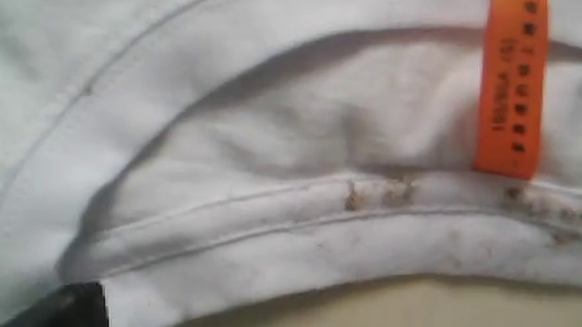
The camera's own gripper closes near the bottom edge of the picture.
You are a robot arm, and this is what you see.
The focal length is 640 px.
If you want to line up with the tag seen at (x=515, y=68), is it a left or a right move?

right

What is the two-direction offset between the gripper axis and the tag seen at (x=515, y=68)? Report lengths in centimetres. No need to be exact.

right by 3 and up by 4

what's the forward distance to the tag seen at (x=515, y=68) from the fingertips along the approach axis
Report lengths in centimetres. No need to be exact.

3

